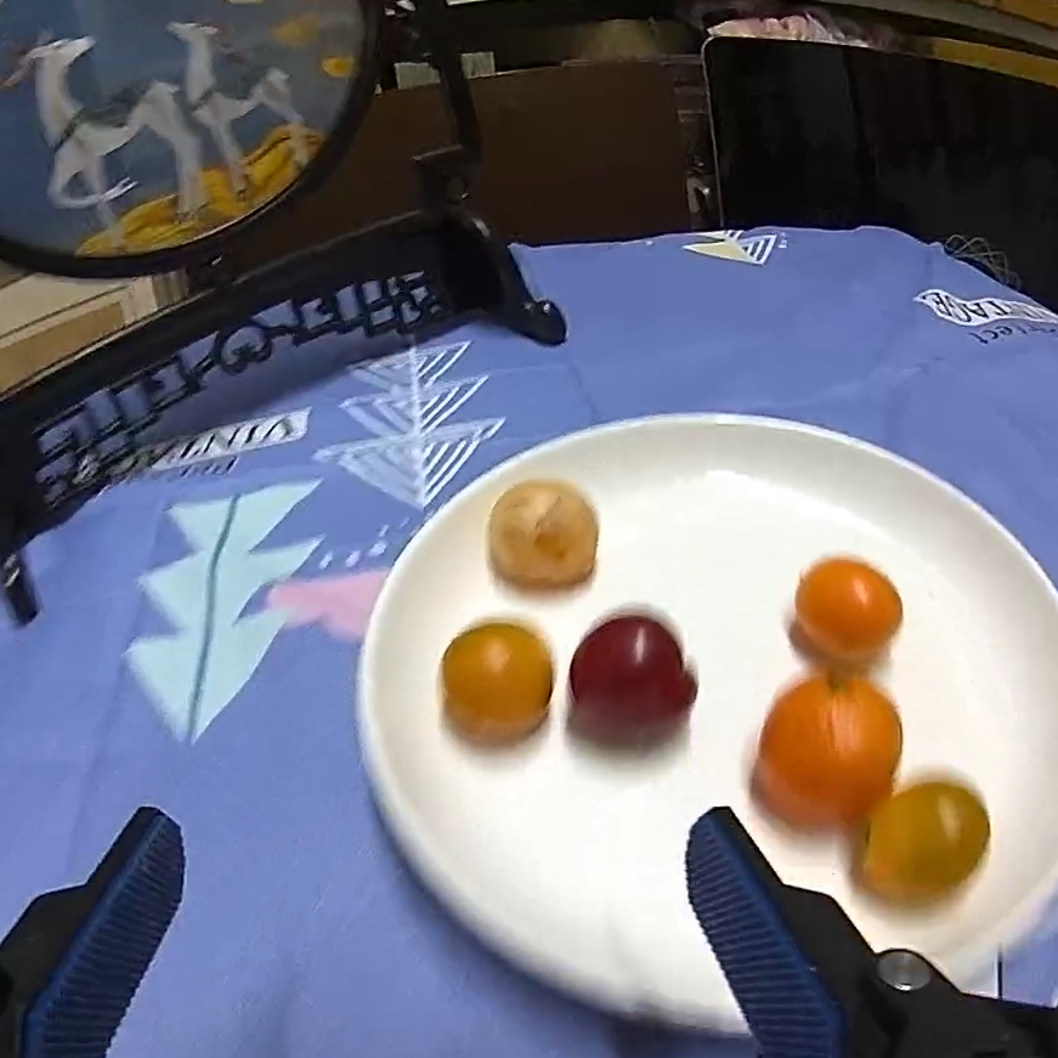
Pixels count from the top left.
Prompt: Turn this picture upside down. Is the small orange at [844, 600] then on the left or right of the tan round fruit at [541, 524]?
Response: left

Prompt: If a hand at the photo's centre reaches for the small orange at [844, 600], does it go left or right?
Response: right

